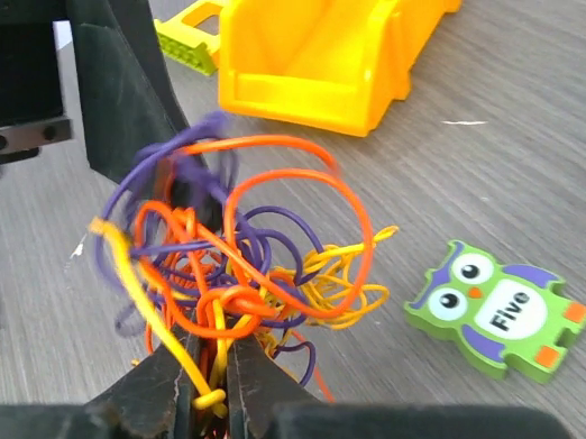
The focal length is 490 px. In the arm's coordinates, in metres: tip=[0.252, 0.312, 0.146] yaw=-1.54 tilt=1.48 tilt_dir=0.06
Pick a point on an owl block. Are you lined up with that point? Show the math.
Owl block: at (488, 307)
Spot straight below the gripper: (310, 435)
Gap right in the picture ≈ 0.096 m
Gap up in the picture ≈ 0.044 m
Picture right, in the arm's axes = (cos(yaw), sin(yaw)) = (cos(-1.54), sin(-1.54)) = (0.031, -1.000)
Picture up, in the arm's axes = (-sin(yaw), cos(yaw)) = (1.000, 0.031)
Move = gap right × picture right + gap up × picture up = 0.096 × (0.031, -1.000) + 0.044 × (1.000, 0.031) = (0.047, -0.095) m
Target = tip + move = (0.252, 0.312) + (0.047, -0.095) = (0.299, 0.217) m
Length of the move = √(0.047² + (-0.095)²) = 0.106 m
Lined up (within 0.02 m)? 0.106 ≥ 0.02, so no
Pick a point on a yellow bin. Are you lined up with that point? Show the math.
Yellow bin: at (317, 54)
Spot straight below the gripper: (310, 435)
Gap right in the picture ≈ 0.040 m
Gap up in the picture ≈ 0.294 m
Picture right, in the arm's axes = (cos(yaw), sin(yaw)) = (cos(-1.54), sin(-1.54)) = (0.031, -1.000)
Picture up, in the arm's axes = (-sin(yaw), cos(yaw)) = (1.000, 0.031)
Move = gap right × picture right + gap up × picture up = 0.040 × (0.031, -1.000) + 0.294 × (1.000, 0.031) = (0.295, -0.031) m
Target = tip + move = (0.252, 0.312) + (0.295, -0.031) = (0.547, 0.281) m
Length of the move = √(0.295² + (-0.031)²) = 0.297 m
Lined up (within 0.02 m)? 0.297 ≥ 0.02, so no
